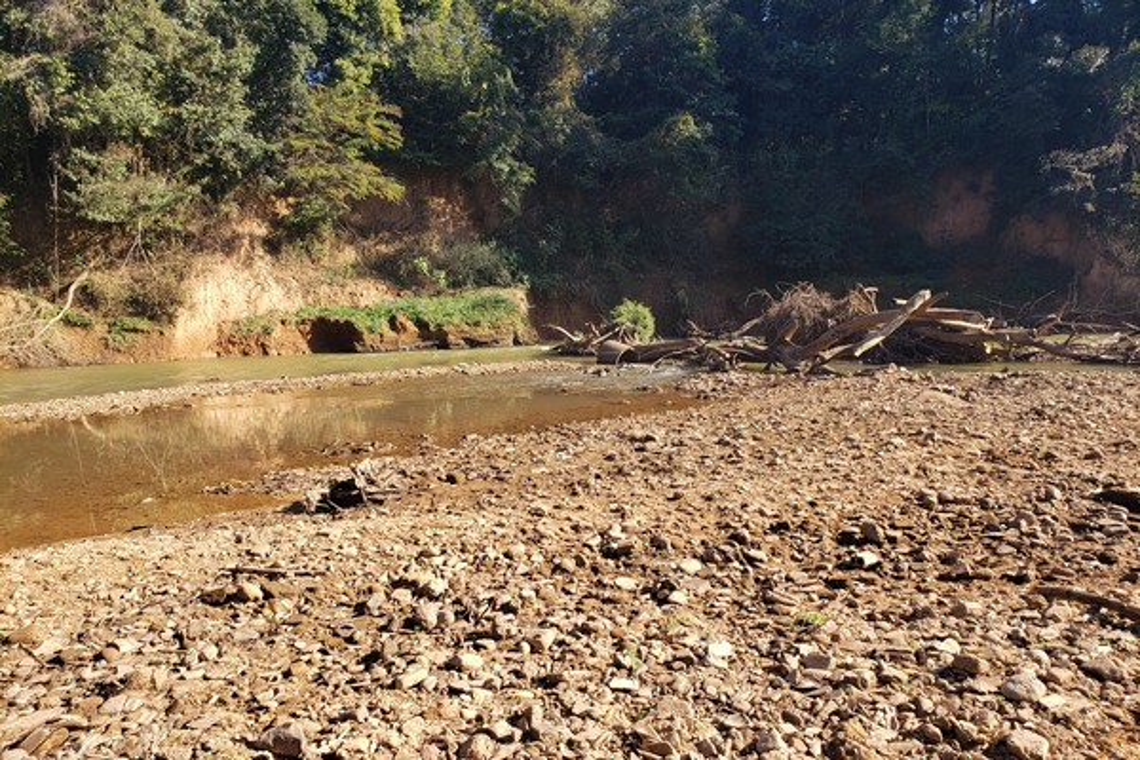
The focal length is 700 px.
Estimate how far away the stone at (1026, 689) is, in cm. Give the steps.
Edges: (1000, 687), (1046, 687)
Real span ≈ 18.0 cm
Span in the image = 1046 - 1000 = 46 px
Depth = focal length × real span / span in the image = 700 × 18.0 / 46 = 273.9 cm
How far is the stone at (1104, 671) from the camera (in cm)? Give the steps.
Edges: (1083, 661), (1126, 678)
Real span ≈ 18.9 cm
Span in the image = √((1126 - 1083)² + (678 - 661)²) = 46 px
Depth = focal length × real span / span in the image = 700 × 18.9 / 46 = 287.6 cm
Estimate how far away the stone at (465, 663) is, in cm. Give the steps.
Edges: (446, 663), (483, 663)
Real span ≈ 16.1 cm
Span in the image = 483 - 446 = 37 px
Depth = focal length × real span / span in the image = 700 × 16.1 / 37 = 304.6 cm
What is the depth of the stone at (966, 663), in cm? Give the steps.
Edges: (950, 661), (989, 669)
Real span ≈ 16.6 cm
Span in the image = √((989 - 950)² + (669 - 661)²) = 40 px
Depth = focal length × real span / span in the image = 700 × 16.6 / 40 = 290.5 cm
